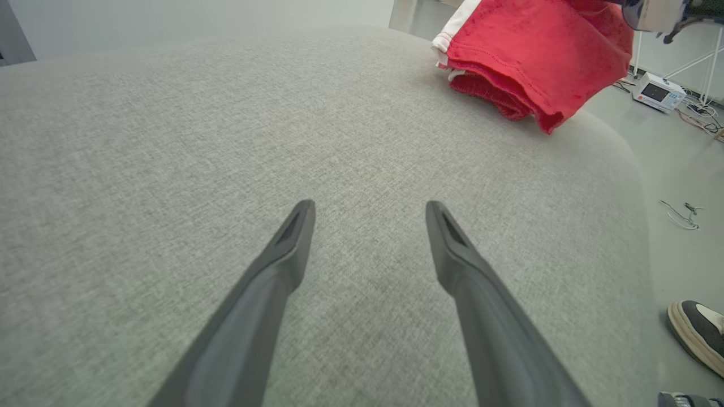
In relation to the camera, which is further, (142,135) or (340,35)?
(340,35)

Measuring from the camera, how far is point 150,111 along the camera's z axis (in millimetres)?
156

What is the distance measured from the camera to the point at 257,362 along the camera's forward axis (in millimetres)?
62

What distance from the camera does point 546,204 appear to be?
191mm

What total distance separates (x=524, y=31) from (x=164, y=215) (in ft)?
1.04

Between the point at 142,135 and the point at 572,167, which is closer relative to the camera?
the point at 142,135

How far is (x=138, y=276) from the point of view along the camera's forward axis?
92 mm

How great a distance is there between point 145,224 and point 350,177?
0.10m

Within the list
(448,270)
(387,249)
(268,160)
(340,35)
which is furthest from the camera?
(340,35)

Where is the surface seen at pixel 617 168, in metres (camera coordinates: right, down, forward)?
(0.261, -0.026, 0.279)

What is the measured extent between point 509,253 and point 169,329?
0.15 m

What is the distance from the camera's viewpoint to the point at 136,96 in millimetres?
165

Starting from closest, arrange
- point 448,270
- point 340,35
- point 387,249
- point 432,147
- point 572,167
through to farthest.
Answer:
point 448,270, point 387,249, point 432,147, point 572,167, point 340,35

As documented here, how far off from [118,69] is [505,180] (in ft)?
0.95

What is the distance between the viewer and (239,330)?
0.06m

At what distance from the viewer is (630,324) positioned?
0.14 metres

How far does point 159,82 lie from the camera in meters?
0.18

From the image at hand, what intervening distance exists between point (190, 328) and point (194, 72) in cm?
19.4

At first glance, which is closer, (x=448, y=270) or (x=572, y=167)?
(x=448, y=270)

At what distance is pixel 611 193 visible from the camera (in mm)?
236

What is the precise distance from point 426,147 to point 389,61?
0.560 ft

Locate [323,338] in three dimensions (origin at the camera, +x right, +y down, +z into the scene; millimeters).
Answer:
(-14, 50, 94)

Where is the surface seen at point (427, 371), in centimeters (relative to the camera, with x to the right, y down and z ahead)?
(2.2, 6.4, 9.7)
